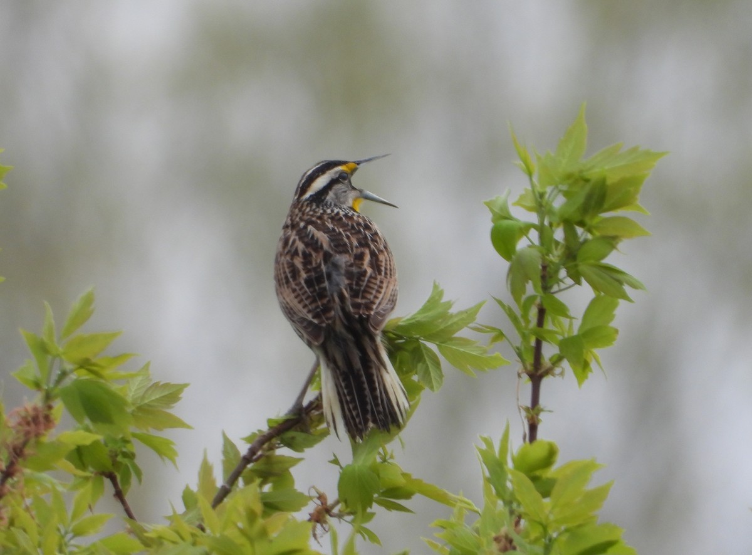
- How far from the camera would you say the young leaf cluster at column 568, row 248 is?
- ~104.2 centimeters
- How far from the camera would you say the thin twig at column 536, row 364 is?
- ~100.2 centimeters
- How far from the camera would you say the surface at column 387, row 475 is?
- ~103.0 centimeters
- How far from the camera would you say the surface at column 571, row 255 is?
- ~104.0 centimeters
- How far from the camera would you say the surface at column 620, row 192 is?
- ~102.9 centimeters
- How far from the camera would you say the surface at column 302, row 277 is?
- ~155.4 centimeters
